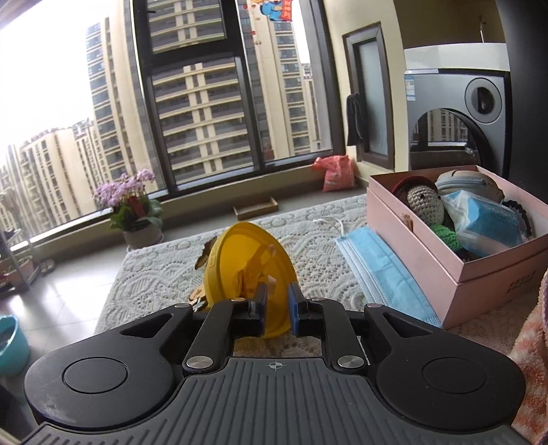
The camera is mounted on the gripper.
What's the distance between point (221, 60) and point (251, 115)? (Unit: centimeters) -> 47.3 cm or so.
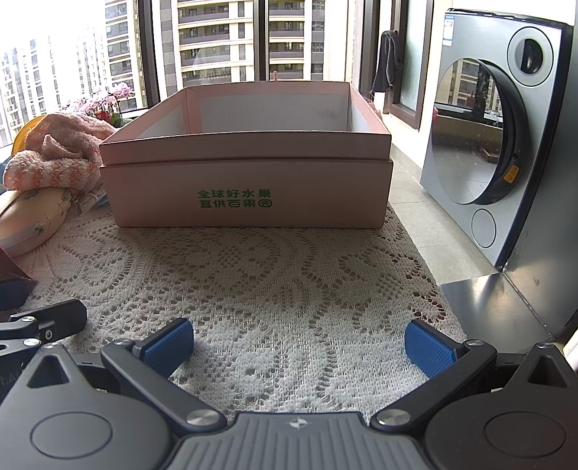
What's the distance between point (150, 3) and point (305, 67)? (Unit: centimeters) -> 104.3 cm or so.
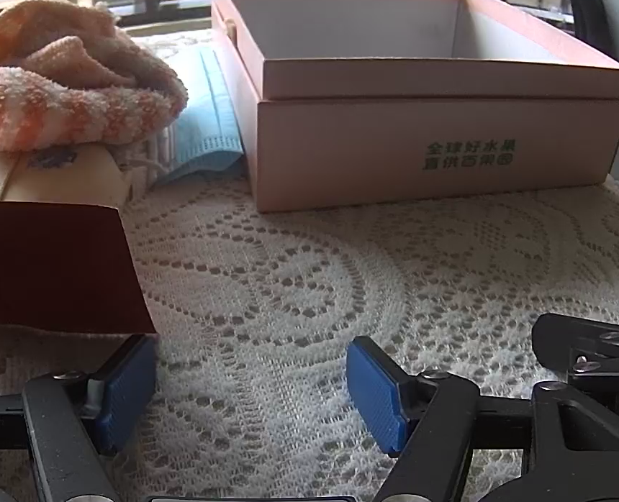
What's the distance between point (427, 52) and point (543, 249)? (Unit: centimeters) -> 24.3 cm or so.
